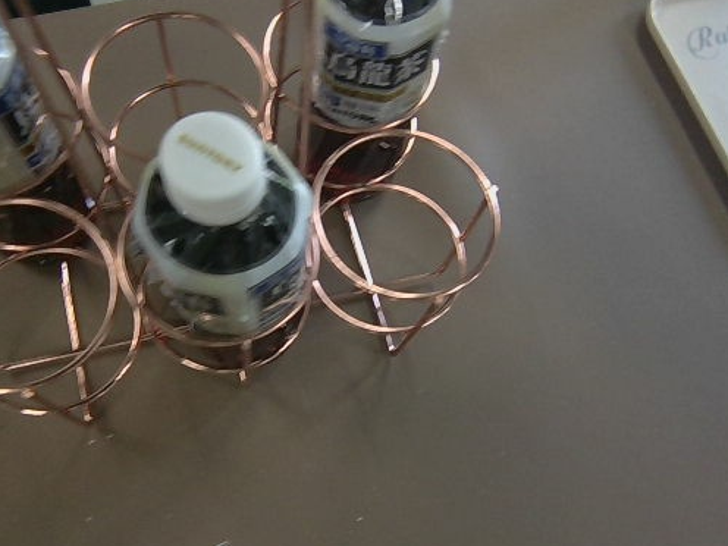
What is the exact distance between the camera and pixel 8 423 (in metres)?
0.359

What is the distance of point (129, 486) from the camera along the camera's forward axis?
1.177ft

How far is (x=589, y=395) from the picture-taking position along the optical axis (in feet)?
1.372

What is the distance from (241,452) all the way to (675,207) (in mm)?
329

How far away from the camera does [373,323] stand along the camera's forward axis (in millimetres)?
412

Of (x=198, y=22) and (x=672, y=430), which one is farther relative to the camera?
(x=198, y=22)

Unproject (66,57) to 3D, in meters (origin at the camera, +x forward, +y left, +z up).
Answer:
(0.441, 0.195, 0.141)

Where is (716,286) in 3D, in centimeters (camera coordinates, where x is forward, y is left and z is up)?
(45.8, -23.0, -0.9)

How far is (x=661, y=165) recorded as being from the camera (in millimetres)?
484

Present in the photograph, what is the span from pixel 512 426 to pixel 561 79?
9.88 inches

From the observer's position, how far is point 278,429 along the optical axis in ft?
1.252

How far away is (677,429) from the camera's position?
16.52 inches

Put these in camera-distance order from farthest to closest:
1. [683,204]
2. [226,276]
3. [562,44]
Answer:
[562,44] > [683,204] > [226,276]

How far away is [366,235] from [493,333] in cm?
9.9

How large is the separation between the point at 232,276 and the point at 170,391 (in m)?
0.178

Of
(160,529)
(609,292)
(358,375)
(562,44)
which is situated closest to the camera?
(160,529)

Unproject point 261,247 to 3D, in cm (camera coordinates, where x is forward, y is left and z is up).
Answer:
(22.5, 3.4, 0.9)

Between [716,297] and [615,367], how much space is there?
0.090m

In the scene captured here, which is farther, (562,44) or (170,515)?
(562,44)

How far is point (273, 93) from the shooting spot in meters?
0.412

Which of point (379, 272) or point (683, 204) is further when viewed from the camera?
point (683, 204)

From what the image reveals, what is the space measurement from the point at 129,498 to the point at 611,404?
284mm

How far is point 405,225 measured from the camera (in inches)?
17.25
